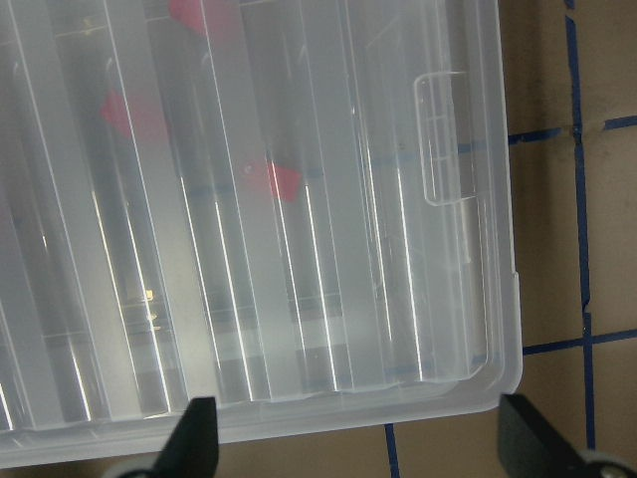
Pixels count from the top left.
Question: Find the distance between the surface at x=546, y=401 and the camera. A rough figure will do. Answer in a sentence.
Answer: I'd say 534 mm.

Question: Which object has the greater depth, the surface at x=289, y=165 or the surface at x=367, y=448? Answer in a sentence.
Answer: The more distant is the surface at x=367, y=448.

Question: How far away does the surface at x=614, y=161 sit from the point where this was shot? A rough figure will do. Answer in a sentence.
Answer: The surface at x=614, y=161 sits about 483 mm away.

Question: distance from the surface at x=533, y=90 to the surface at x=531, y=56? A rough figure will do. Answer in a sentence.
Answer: They're about 33 mm apart.

